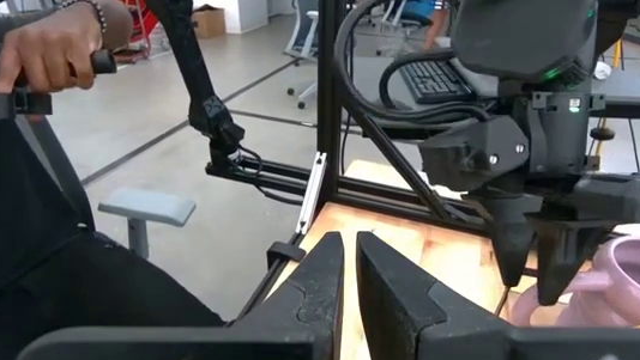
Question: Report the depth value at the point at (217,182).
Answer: ~239.9 cm

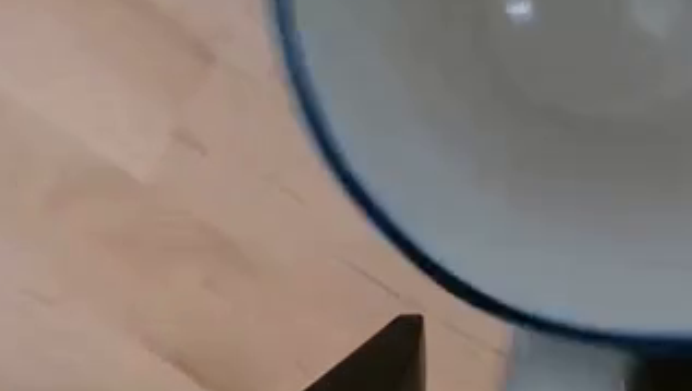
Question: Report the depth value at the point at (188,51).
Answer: ~19.8 cm

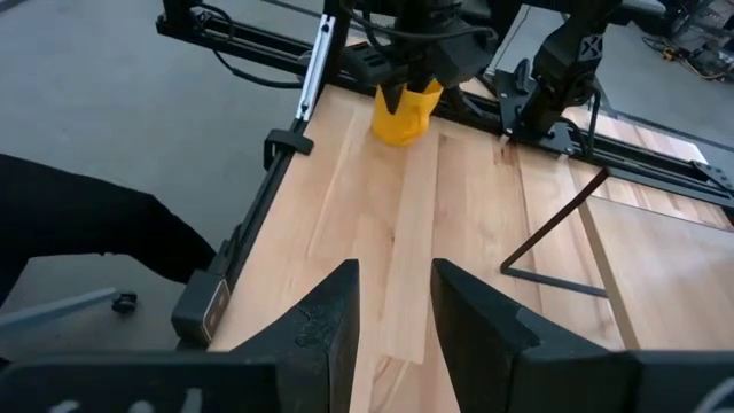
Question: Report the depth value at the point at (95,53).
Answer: ~181.7 cm

